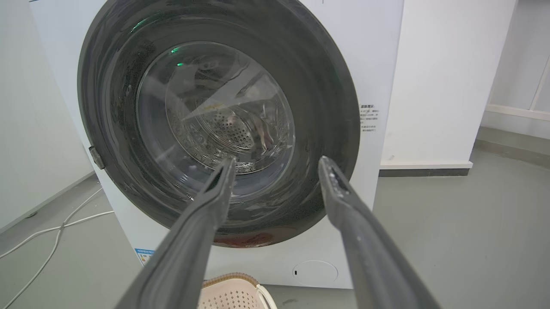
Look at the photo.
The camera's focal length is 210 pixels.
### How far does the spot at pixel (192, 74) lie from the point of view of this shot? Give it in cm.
37.9 cm.

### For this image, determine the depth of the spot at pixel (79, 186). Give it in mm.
1175 mm.

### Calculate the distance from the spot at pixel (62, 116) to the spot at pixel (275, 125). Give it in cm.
119.3 cm.

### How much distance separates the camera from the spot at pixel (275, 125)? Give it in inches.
16.1 in.

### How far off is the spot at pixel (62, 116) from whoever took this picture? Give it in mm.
999 mm.

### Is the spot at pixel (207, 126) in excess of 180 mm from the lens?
Yep.

